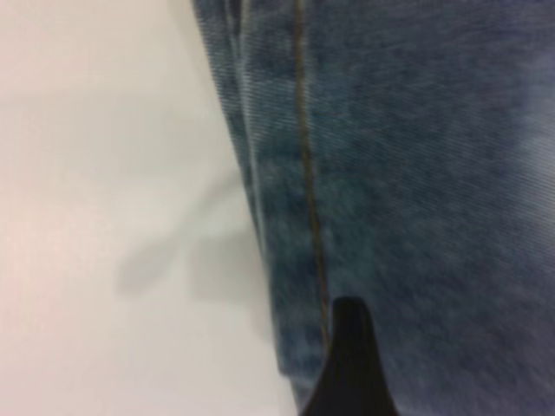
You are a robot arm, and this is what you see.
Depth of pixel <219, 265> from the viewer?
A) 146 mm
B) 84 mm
A)
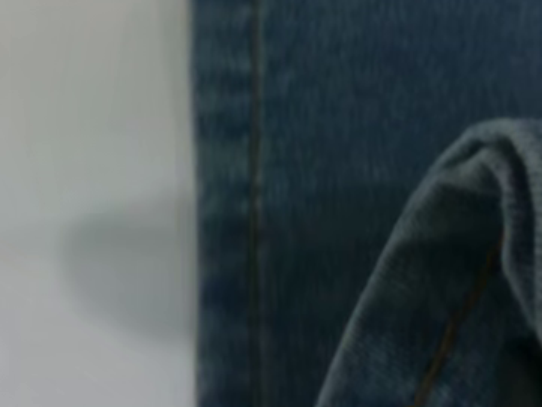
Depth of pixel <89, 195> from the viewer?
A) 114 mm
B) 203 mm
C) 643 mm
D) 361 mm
B)
